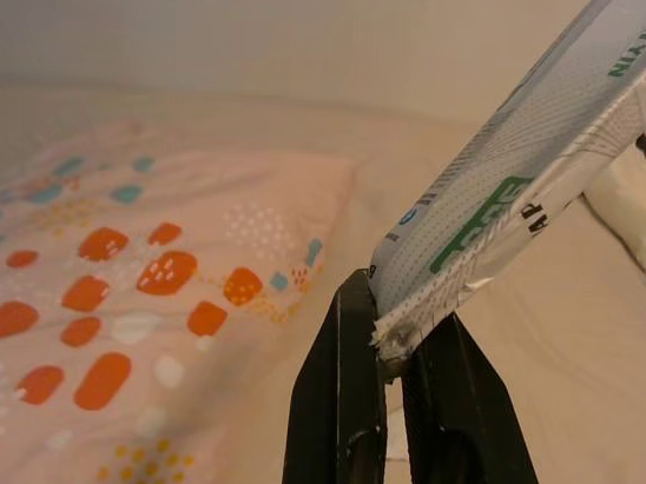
(1) I'm wondering how far pixel (x=602, y=140) is from the packet at (x=556, y=145). Report lengths in cm. Leave out the unit.
Solution: 0.6
(2) Camera-wise, the packet at (x=556, y=145) or pixel (x=254, y=167), which is closer?
Solution: packet at (x=556, y=145)
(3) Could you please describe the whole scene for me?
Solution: A dark two-fingered gripper is holding a whitish packet with green and dark printing by one end. Below it is a pale surface, and on the left lies a pink fabric item patterned with orange, teal, white and yellow shapes. A plain pale wall or backdrop is at the back.
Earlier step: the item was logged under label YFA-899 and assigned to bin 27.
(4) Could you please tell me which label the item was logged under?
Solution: The item was logged under label YFA-899.
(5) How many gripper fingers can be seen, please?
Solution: Two fingers
(6) Next, the distance between pixel (x=225, y=326) and pixel (x=112, y=200). Report lengths in cm. Leave out the unit.
Solution: 15.5
